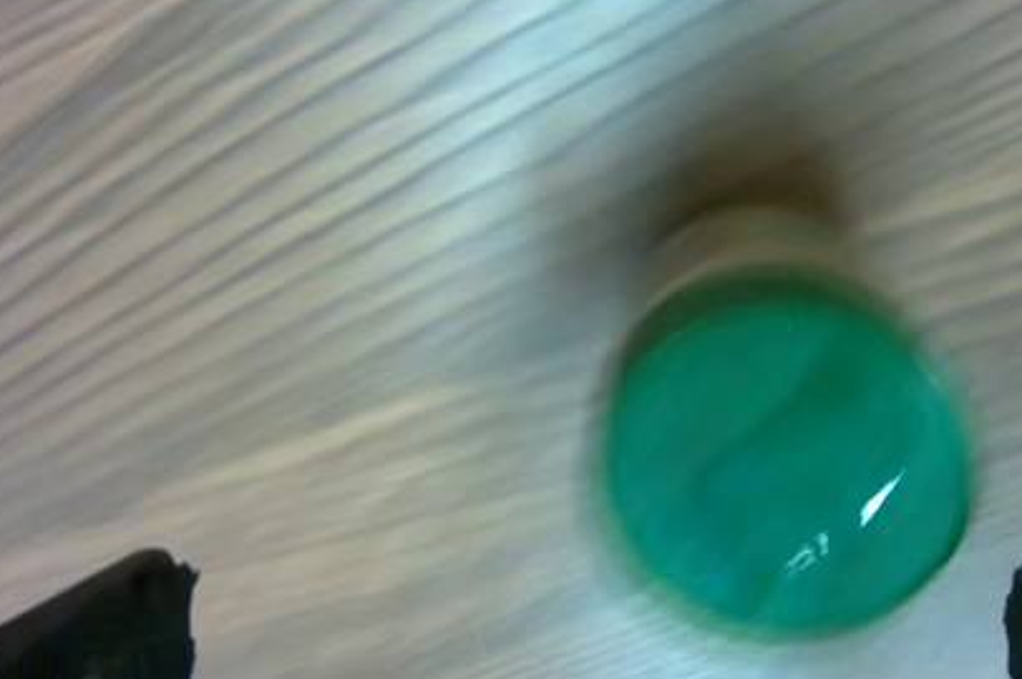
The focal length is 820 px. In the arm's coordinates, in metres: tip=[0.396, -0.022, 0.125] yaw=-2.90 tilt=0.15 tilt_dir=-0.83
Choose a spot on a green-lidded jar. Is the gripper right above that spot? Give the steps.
Green-lidded jar: pixel (786, 438)
Spot straight below the gripper: (641, 411)
Error right in the image ≈ 0.026 m
Error up in the image ≈ -0.003 m
Image right, in the arm's axes = (cos(yaw), sin(yaw)) = (cos(-2.90), sin(-2.90)) = (-0.971, -0.239)
Image up, in the arm's axes = (-sin(yaw), cos(yaw)) = (0.239, -0.971)
Move = error right * image right + error up * image up = 0.026 * (-0.971, -0.239) + (-0.003) * (0.239, -0.971) = (-0.026, -0.003) m
Target = tip + move = (0.396, -0.022) + (-0.026, -0.003) = (0.370, -0.025) m
Length of the move = sqrt((-0.026)^2 + (-0.003)^2) = 0.026 m
Lined up (within 0.02 m)? 0.026 >= 0.02, so no
